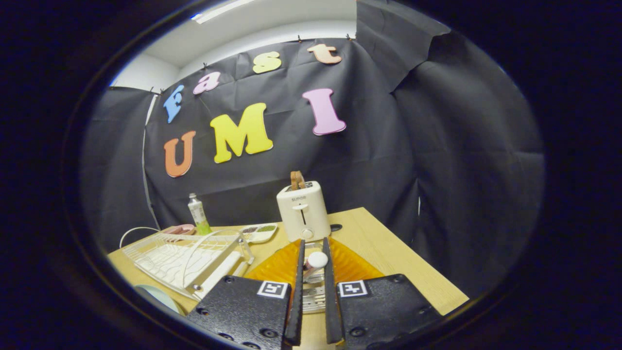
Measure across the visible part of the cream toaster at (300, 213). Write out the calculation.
Actual size: about 11.3 cm
Opposite edges: (281, 218), (325, 207)
Size in pixels = sqrt((325 - 281)^2 + (218 - 207)^2) = 45 px
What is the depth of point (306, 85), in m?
0.704
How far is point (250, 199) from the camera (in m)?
0.699
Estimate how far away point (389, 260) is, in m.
0.214
